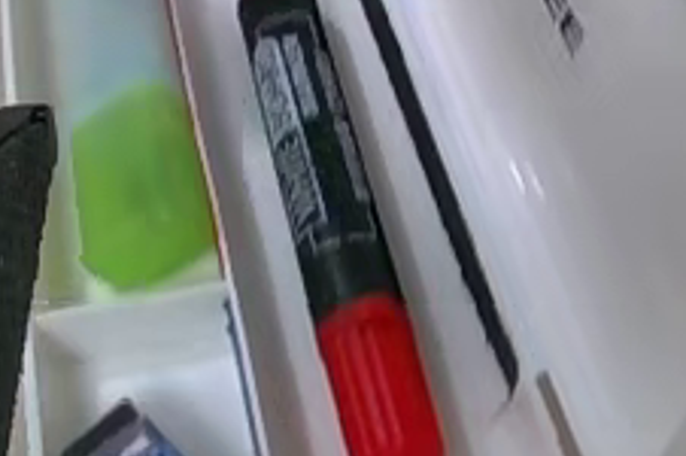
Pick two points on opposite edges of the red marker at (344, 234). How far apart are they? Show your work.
Actual size: about 1.6 cm
Edge pixels: (296, 248), (378, 225)
Size in pixels = sqrt((378 - 296)^2 + (248 - 225)^2) = 85 px
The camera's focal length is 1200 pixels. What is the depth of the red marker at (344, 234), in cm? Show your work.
Depth = focal length * actual size / size in pixels = 1200 * 1.6 / 85 = 22.6 cm
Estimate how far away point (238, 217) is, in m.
0.241
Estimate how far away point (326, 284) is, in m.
0.215
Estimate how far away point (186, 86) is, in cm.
25.5
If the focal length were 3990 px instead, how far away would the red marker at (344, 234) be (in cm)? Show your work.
Depth = focal length * actual size / size in pixels = 3990 * 1.6 / 85 = 75.1 cm
